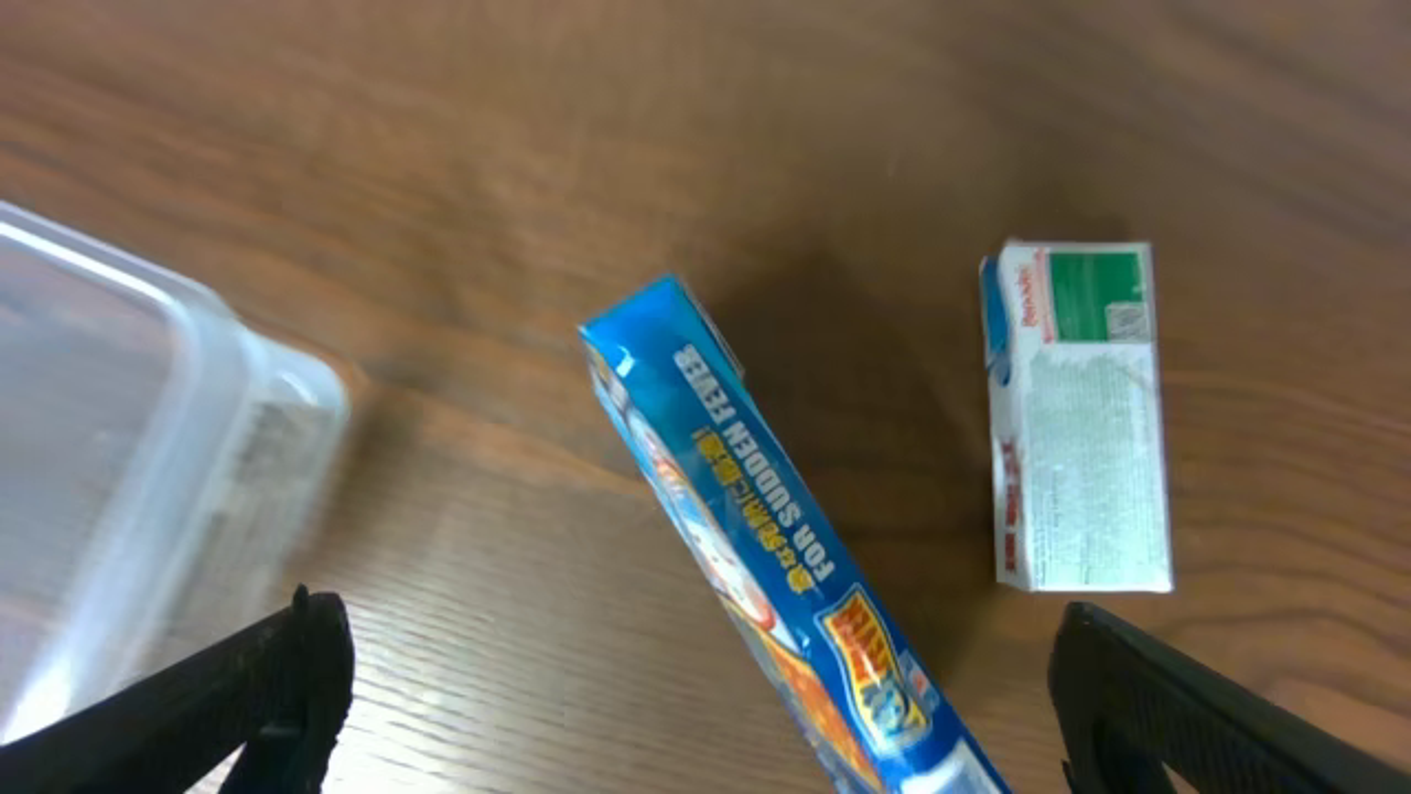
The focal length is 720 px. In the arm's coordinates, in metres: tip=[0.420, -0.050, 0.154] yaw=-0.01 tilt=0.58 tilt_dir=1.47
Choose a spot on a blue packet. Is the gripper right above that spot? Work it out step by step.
Blue packet: pixel (894, 742)
Spot straight below the gripper: (673, 559)
Offset right in the image ≈ 0.046 m
Offset up in the image ≈ -0.030 m
Image right, in the arm's axes = (cos(yaw), sin(yaw)) = (cos(-0.01), sin(-0.01)) = (1.000, -0.010)
Image up, in the arm's axes = (-sin(yaw), cos(yaw)) = (0.010, 1.000)
Move = offset right × image right + offset up × image up = 0.046 × (1.000, -0.010) + (-0.030) × (0.010, 1.000) = (0.046, -0.030) m
Goal = tip + move = (0.420, -0.050) + (0.046, -0.030) = (0.466, -0.080) m
Distance to move = √(0.046² + (-0.030)²) = 0.055 m
Lined up (within 0.02 m)? 0.055 ≥ 0.02, so no
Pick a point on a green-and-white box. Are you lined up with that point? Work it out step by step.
Green-and-white box: pixel (1065, 290)
Spot straight below the gripper: (673, 559)
Offset right in the image ≈ 0.133 m
Offset up in the image ≈ 0.094 m
Image right, in the arm's axes = (cos(yaw), sin(yaw)) = (cos(-0.01), sin(-0.01)) = (1.000, -0.010)
Image up, in the arm's axes = (-sin(yaw), cos(yaw)) = (0.010, 1.000)
Move = offset right × image right + offset up × image up = 0.133 × (1.000, -0.010) + 0.094 × (0.010, 1.000) = (0.134, 0.093) m
Goal = tip + move = (0.420, -0.050) + (0.134, 0.093) = (0.554, 0.043) m
Distance to move = √(0.134² + 0.093²) = 0.163 m
Lined up (within 0.02 m)? 0.163 ≥ 0.02, so no
